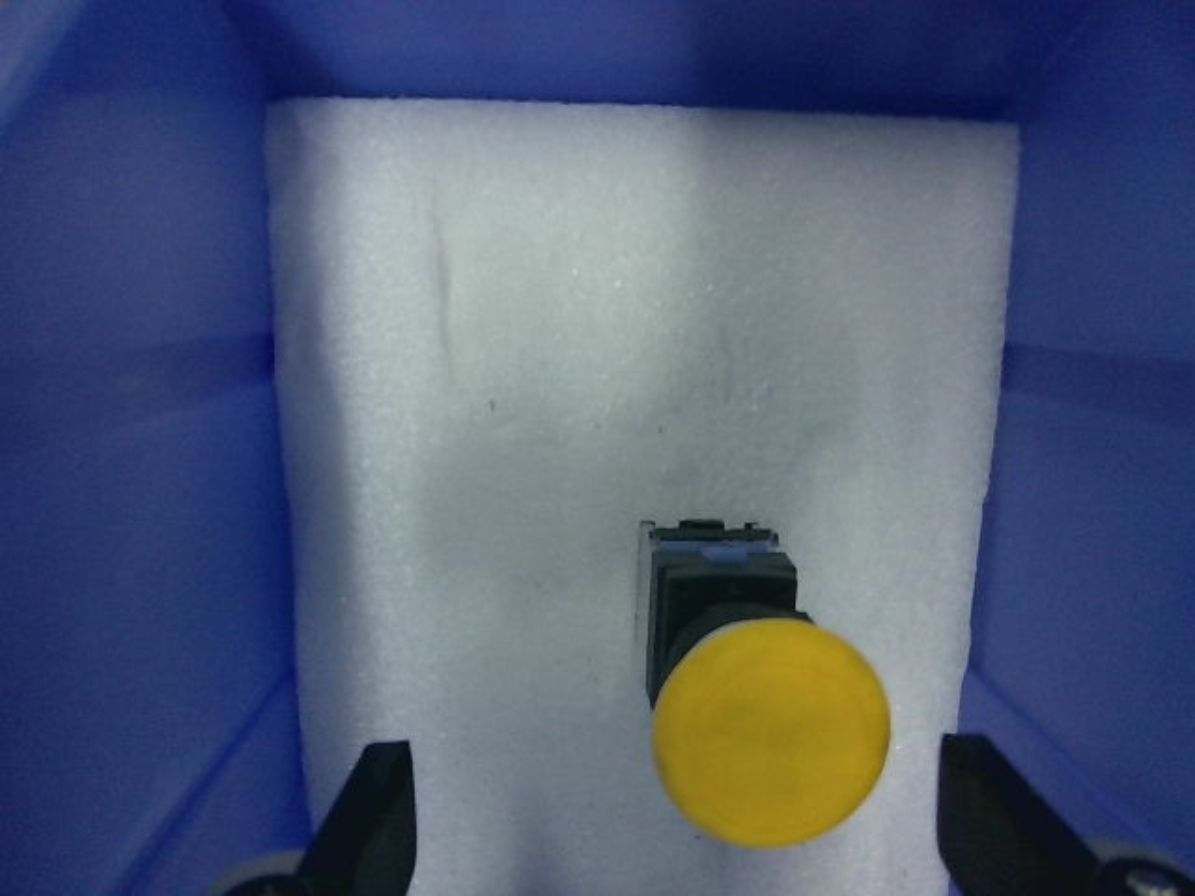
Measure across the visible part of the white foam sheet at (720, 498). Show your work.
Real span ≈ 16.5 cm
Edges: (292, 498), (983, 498)
Apparent span = 983 - 292 = 691 px
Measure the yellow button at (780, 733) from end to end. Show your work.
Real span ≈ 3.7 cm
Edges: (654, 733), (887, 733)
Apparent span = 887 - 654 = 233 px
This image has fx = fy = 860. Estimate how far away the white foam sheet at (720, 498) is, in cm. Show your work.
Distance from the camera = focal length · real span / apparent span = 860 · 16.5 / 691 = 20.5 cm
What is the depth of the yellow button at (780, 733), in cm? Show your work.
Distance from the camera = focal length · real span / apparent span = 860 · 3.7 / 233 = 13.7 cm
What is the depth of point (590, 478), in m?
0.204
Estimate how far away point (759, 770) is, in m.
0.137
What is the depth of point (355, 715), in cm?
20.6
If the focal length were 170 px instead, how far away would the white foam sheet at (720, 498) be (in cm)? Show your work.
Distance from the camera = focal length · real span / apparent span = 170 · 16.5 / 691 = 4.1 cm
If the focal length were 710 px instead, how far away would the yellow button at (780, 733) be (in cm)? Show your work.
Distance from the camera = focal length · real span / apparent span = 710 · 3.7 / 233 = 11.3 cm
